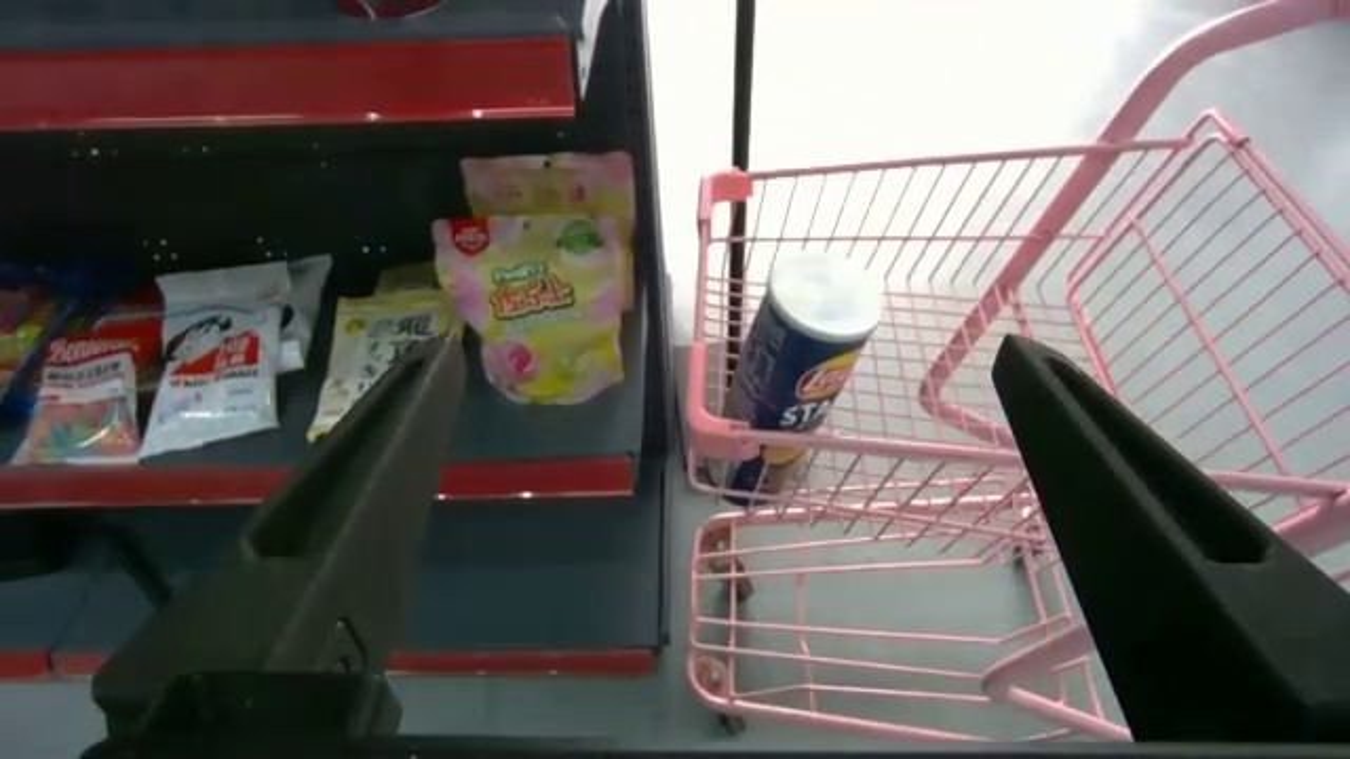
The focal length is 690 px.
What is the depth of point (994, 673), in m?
0.63
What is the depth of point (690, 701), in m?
1.01
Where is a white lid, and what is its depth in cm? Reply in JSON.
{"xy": [827, 296], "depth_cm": 38.5}
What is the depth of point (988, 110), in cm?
210.2
